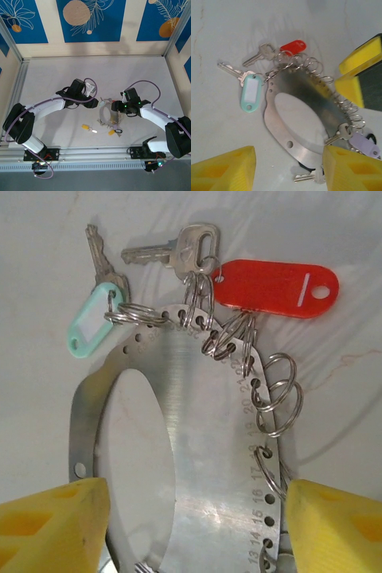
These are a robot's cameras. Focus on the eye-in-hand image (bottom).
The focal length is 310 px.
Euclidean distance to the teal-tag key at (93, 318) from fingertips: 0.117 metres
measured fingertip distance to the red-tag key at (279, 288): 0.079 metres
